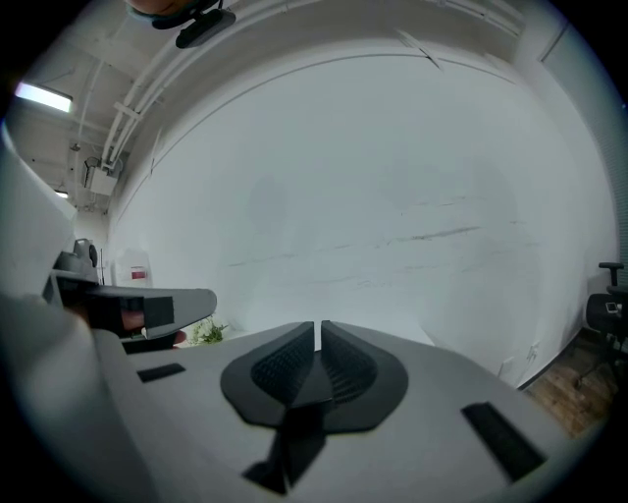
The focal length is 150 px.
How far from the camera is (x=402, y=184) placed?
15.57 inches

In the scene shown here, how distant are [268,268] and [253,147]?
51.2 centimetres

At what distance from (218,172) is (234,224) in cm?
30.0

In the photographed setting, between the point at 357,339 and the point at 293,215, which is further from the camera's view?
the point at 293,215

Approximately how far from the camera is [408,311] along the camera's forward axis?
15.37 inches

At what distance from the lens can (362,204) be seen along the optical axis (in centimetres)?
42.8

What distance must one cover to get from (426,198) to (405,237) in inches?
5.49

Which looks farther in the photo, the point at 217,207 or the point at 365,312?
the point at 217,207

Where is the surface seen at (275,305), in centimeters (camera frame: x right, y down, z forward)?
(-14.3, 19.4, 50.2)

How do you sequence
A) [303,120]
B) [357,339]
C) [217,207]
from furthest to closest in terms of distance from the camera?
[217,207] → [303,120] → [357,339]

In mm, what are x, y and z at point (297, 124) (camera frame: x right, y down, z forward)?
(-70, -503, 485)

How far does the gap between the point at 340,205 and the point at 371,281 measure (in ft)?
0.815

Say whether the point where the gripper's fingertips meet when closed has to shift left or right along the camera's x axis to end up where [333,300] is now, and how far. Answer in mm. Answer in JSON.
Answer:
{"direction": "right", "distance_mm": 62}

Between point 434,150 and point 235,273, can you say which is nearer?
point 434,150

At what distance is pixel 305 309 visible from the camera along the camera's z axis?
47.3 cm

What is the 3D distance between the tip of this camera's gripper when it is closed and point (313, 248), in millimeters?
365

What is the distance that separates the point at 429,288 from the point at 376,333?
1.395 feet

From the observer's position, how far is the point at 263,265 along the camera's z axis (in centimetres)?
51.2

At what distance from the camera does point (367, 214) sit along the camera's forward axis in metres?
0.424

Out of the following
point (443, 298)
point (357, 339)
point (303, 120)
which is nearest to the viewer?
point (357, 339)

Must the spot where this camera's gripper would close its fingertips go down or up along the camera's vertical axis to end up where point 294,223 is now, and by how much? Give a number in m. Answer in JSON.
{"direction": "up", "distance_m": 0.143}

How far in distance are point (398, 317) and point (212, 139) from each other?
1.193 meters

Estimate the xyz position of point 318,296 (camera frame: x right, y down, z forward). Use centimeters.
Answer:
(0.9, 14.5, 46.2)

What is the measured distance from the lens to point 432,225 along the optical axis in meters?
0.374

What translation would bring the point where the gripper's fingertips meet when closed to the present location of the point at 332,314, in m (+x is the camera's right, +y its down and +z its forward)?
(0.060, 0.152, 0.344)

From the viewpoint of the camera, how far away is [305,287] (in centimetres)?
47.2

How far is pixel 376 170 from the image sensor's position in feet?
1.363
